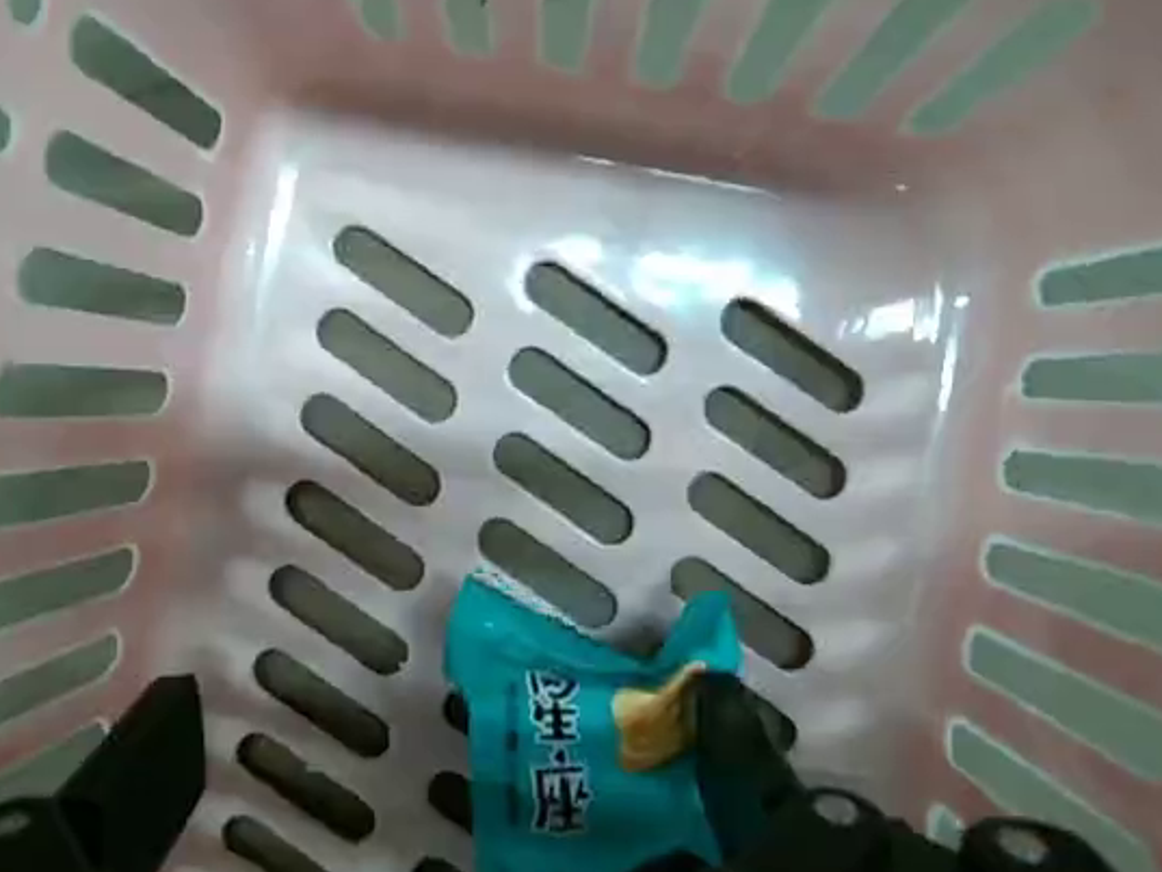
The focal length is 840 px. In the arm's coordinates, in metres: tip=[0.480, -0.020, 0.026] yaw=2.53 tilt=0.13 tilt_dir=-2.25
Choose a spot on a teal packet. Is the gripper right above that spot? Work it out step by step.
Teal packet: at (581, 738)
Spot straight below the gripper: (456, 668)
Error right in the image ~ 0.023 m
Error up in the image ~ -0.011 m
Image right, in the arm's axes = (cos(yaw), sin(yaw)) = (cos(2.53), sin(2.53)) = (-0.819, 0.574)
Image up, in the arm's axes = (-sin(yaw), cos(yaw)) = (-0.574, -0.819)
Move = error right * image right + error up * image up = 0.023 * (-0.819, 0.574) + (-0.011) * (-0.574, -0.819) = (-0.013, 0.022) m
New position = tip + move = (0.480, -0.020) + (-0.013, 0.022) = (0.467, 0.002) m
Distance to move = sqrt((-0.013)**2 + 0.022**2) = 0.026 m
Lined up (within 0.02 m)? 0.026 >= 0.02, so no
